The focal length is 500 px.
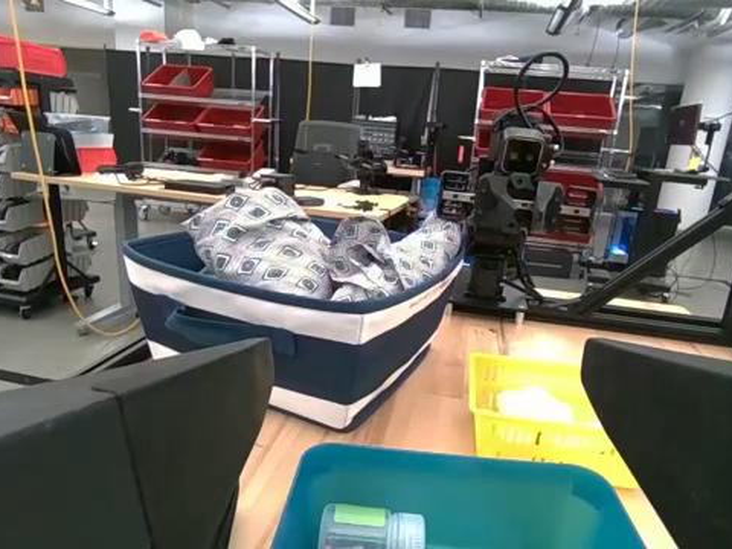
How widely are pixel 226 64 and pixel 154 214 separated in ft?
4.822

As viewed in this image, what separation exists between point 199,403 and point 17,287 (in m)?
2.962

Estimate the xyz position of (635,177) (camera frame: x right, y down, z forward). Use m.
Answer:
(1.934, -0.696, 3.453)

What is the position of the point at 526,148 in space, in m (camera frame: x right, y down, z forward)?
(0.187, -0.146, 0.567)

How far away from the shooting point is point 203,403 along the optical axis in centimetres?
8.1

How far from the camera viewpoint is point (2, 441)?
49mm

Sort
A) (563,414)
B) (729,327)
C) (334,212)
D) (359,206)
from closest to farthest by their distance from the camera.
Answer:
(563,414), (729,327), (334,212), (359,206)

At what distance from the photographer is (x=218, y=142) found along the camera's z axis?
14.157 ft

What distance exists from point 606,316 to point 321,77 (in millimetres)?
3987

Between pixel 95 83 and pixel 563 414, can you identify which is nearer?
pixel 563 414

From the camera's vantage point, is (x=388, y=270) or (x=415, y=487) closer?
(x=415, y=487)

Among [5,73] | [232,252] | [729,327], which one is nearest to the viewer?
[232,252]

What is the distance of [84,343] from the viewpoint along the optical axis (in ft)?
7.613

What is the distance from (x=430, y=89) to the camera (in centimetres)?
398.0

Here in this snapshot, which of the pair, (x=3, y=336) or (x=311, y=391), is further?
(x=3, y=336)

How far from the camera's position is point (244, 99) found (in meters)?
4.260

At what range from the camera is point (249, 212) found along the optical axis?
0.474 m

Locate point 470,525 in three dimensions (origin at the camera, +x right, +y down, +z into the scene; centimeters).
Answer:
(6.5, 15.6, 30.2)

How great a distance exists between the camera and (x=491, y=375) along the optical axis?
47.3cm

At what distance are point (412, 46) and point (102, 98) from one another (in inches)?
104.77

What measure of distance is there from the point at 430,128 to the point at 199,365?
12.707ft

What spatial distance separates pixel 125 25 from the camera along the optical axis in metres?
4.352

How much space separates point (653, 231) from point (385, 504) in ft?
12.399
